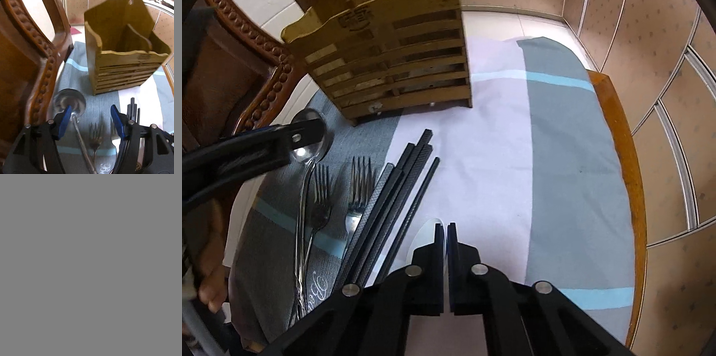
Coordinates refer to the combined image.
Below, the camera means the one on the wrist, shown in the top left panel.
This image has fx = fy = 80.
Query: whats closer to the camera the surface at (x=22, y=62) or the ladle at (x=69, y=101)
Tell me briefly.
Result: The surface at (x=22, y=62), it seems.
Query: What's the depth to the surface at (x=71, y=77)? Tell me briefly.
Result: About 18.1 cm.
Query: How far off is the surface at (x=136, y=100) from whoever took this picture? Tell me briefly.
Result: Around 15.8 cm.
